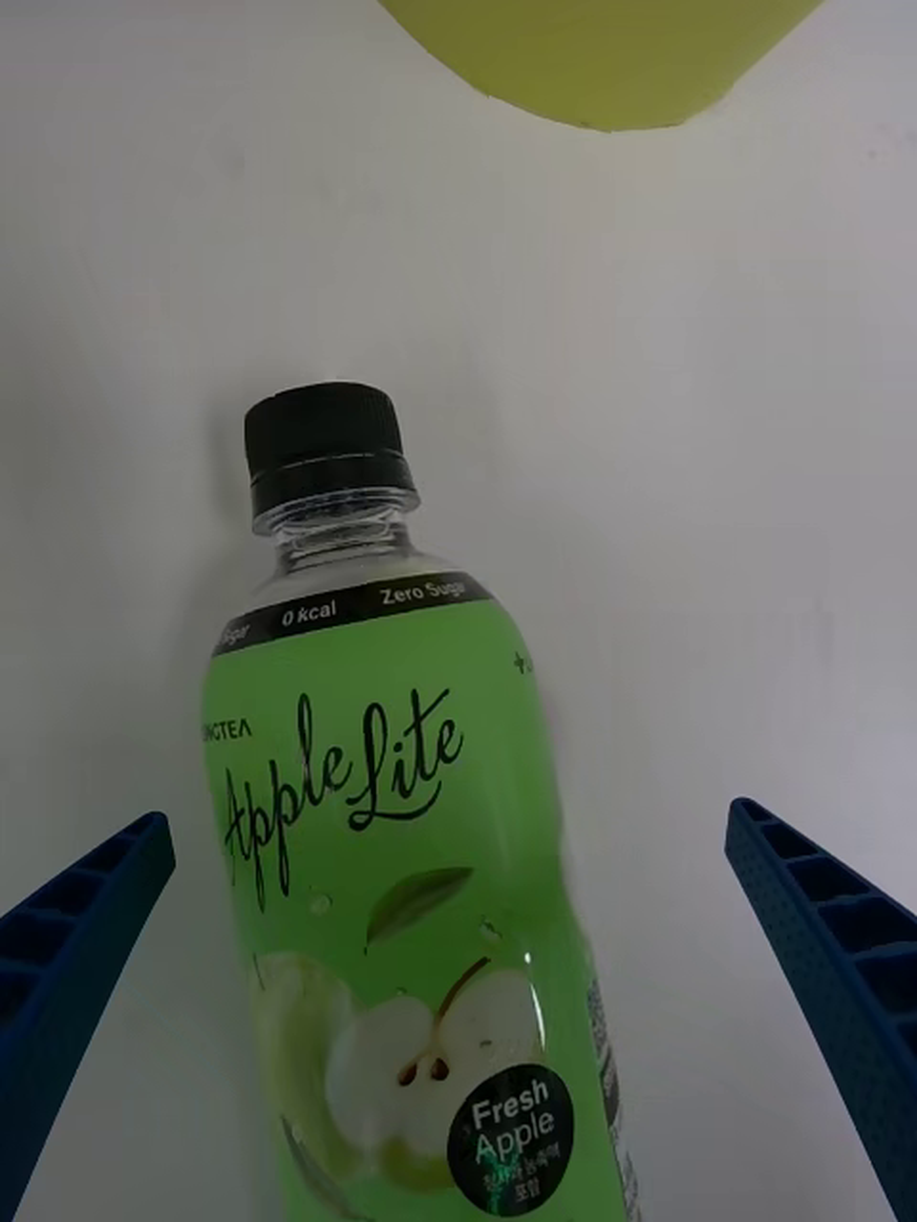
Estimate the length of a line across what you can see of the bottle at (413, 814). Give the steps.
Real size ≈ 5.8 cm
Endpoints: (222, 849), (557, 788)
Apparent size = √((557 - 222)² + (849 - 788)²) = 341 px
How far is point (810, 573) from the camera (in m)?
0.221
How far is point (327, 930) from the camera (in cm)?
11.4
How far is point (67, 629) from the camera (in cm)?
15.6
